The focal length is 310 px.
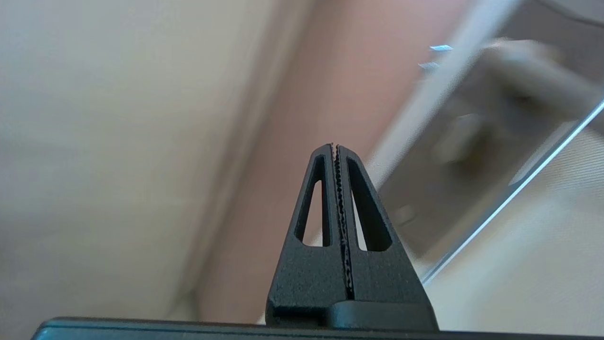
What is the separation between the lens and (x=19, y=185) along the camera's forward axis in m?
0.468

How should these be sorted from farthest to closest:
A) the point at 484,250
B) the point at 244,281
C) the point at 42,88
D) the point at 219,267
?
the point at 219,267 > the point at 244,281 > the point at 42,88 > the point at 484,250

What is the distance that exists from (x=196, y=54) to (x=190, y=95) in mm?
66

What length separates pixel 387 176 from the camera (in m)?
0.275

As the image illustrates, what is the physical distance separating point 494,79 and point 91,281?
831 mm

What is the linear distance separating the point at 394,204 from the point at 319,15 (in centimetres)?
37.9

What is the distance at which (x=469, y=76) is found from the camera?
0.215 m

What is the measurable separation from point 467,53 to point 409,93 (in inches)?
2.81

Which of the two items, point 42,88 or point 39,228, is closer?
point 42,88

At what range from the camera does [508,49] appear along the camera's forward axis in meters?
0.187

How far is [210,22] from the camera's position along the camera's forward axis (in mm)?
440

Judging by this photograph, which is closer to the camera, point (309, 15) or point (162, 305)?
point (309, 15)

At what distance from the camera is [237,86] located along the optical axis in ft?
1.741

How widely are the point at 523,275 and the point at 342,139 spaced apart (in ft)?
0.908

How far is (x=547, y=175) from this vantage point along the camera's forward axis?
0.190 m

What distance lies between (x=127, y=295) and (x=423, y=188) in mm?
820

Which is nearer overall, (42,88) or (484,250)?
(484,250)

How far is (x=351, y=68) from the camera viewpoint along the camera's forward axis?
431 millimetres

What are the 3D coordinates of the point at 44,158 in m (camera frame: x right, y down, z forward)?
(-0.387, -0.018, 0.457)

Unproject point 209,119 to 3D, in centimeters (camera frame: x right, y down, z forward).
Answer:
(-16.2, -8.9, 53.5)

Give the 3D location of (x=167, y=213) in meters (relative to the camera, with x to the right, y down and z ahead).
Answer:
(-0.284, 0.091, 0.646)

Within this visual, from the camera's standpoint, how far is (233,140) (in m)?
0.619

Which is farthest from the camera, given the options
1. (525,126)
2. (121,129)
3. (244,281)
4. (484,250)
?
(244,281)
